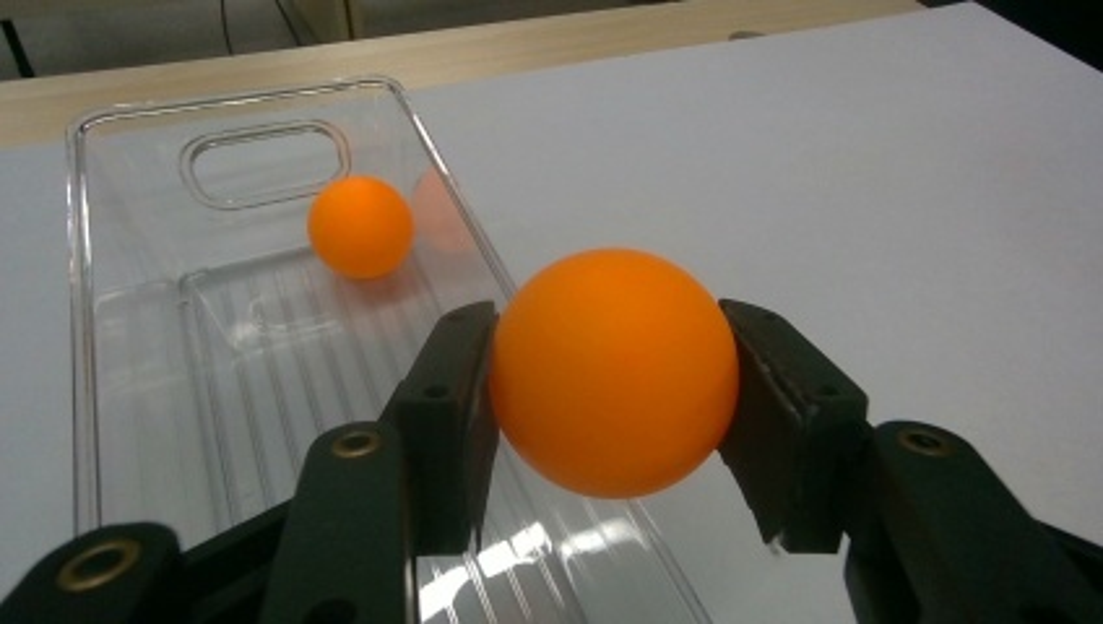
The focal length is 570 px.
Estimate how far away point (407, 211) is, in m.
0.224
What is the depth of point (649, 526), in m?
0.190
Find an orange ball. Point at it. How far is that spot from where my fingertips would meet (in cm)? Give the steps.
Where the fingertips would meet: pixel (600, 349), depth ~ 11.4 cm
Orange ball: pixel (615, 365), depth ~ 6.7 cm
Forward = object depth - fingertip depth = 6.7 - 11.4 = -4.7 cm
Right of the fingertips ~ -0.2 cm
Down from the fingertips ~ -0.1 cm
Total distance = sqrt(forward**2 + right**2 + down**2) = sqrt((-4.7)**2 + (-0.2)**2 + (-0.1)**2) = 4.7 cm
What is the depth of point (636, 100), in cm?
35.2
